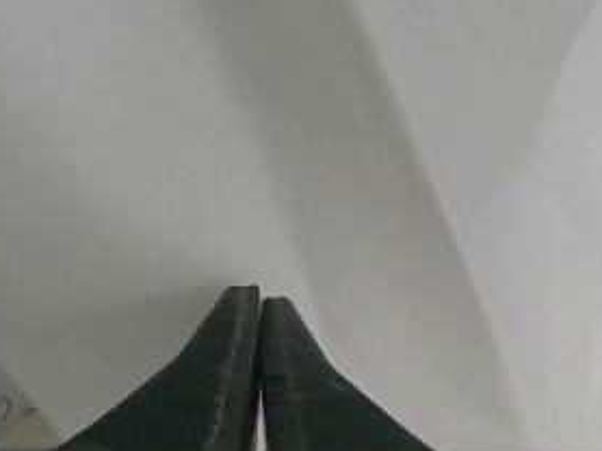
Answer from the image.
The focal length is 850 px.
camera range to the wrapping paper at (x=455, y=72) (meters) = 0.184
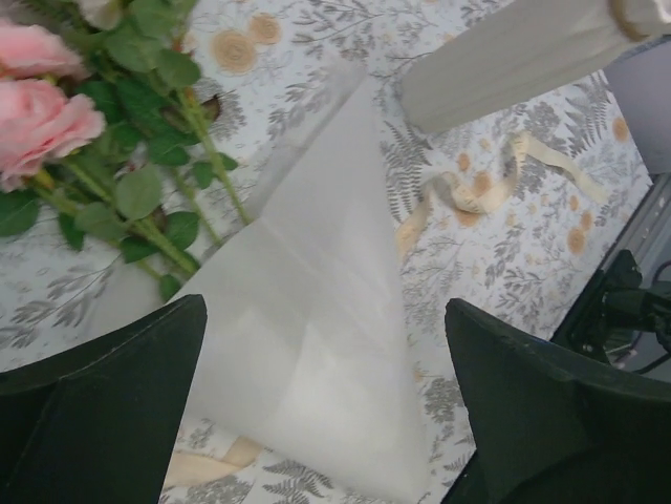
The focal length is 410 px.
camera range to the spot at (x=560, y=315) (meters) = 0.582
